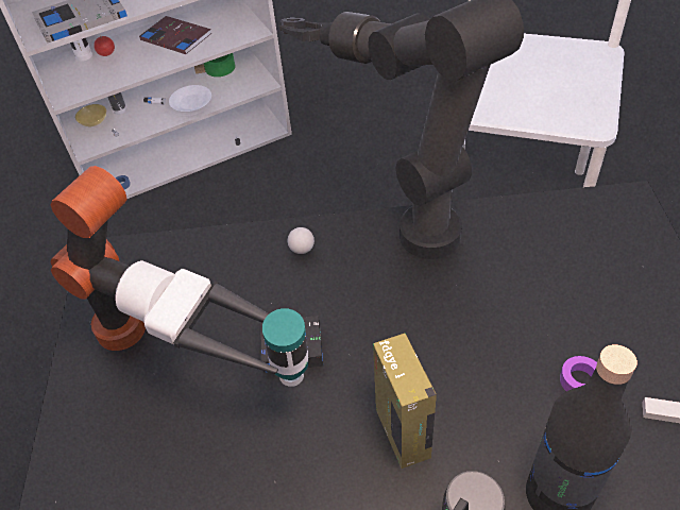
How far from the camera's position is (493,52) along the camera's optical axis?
30.31 inches

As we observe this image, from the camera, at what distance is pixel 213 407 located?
94.5 centimetres

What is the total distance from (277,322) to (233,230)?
17.61 inches

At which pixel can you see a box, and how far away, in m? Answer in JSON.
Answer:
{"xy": [404, 400], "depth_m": 0.755}

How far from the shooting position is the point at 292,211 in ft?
7.217

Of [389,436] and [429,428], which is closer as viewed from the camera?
[429,428]

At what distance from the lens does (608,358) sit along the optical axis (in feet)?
2.018

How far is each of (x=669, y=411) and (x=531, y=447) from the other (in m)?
0.180

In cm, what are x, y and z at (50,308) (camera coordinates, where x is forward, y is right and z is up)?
(200.5, -84.9, -15.7)

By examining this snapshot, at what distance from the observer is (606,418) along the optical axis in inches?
25.81

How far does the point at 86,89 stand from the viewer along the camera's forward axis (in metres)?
2.019

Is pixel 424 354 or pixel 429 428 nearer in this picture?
pixel 429 428

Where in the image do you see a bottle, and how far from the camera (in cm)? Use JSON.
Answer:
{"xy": [286, 344], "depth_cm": 72.8}

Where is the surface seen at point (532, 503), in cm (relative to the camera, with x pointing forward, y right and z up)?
(82.4, 22.7, -29.2)

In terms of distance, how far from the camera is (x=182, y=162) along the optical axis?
2.373m

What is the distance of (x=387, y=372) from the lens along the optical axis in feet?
2.554

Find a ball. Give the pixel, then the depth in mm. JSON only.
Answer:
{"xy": [301, 240], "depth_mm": 1085}

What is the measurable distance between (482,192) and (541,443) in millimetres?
1516

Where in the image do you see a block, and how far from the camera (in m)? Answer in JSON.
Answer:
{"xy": [667, 410], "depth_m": 0.889}

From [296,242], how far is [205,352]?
0.336m
